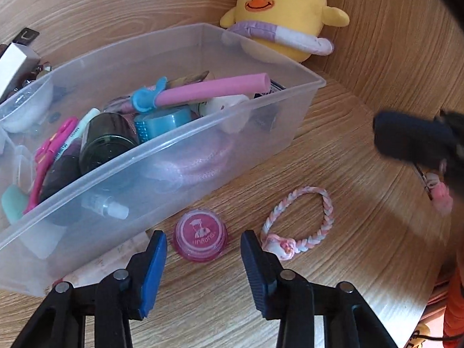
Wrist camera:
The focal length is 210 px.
Query: Coming at the round pink jar from the same side as the tube: is that the right or left in the camera image?
Result: left
Query: If a marble started at the tube and rolled straight toward the right edge of the photo, would it cross the photo's centre line?
Result: yes
